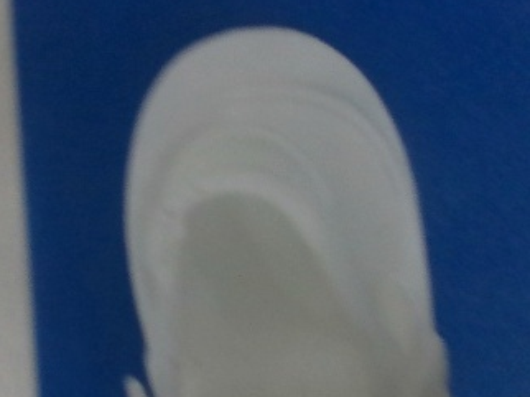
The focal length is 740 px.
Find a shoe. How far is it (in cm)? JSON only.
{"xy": [280, 294], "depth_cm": 13.8}
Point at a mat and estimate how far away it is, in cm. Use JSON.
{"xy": [84, 145], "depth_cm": 13.6}
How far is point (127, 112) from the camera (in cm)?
13.3
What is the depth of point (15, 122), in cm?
13.6
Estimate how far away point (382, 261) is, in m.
0.137
